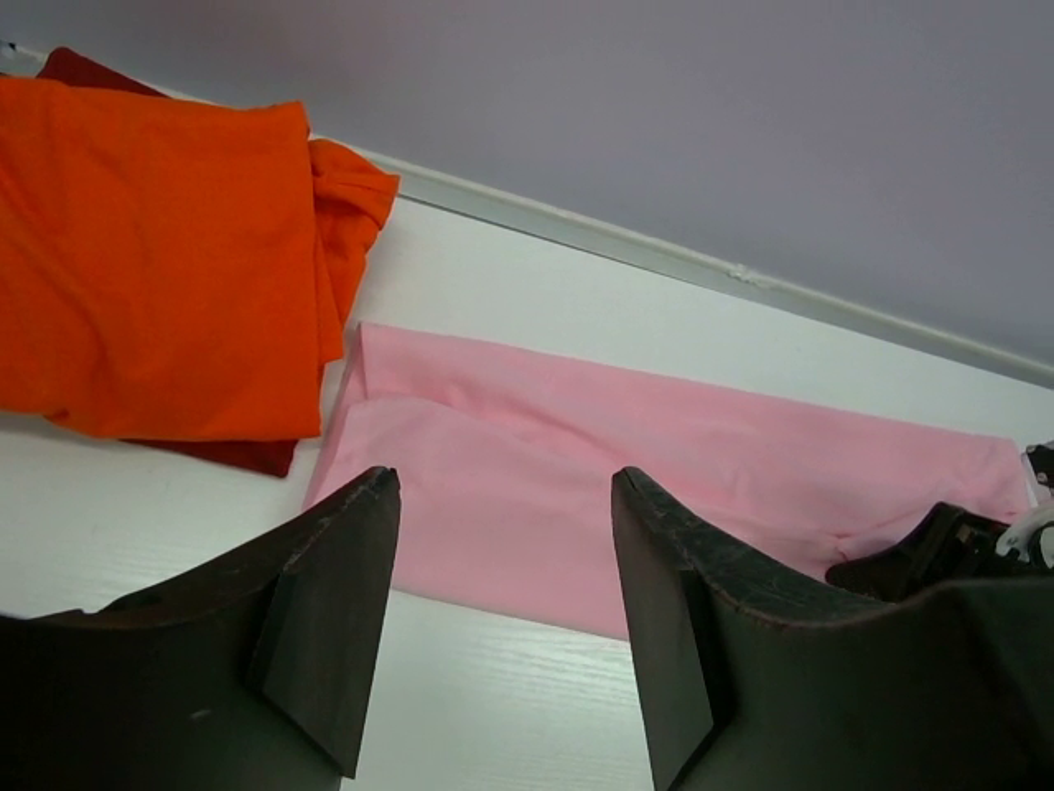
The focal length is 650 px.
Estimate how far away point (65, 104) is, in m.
0.349
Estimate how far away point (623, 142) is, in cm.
47.3
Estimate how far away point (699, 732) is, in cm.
7.5
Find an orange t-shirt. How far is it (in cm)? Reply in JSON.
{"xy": [150, 248], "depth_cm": 35.2}
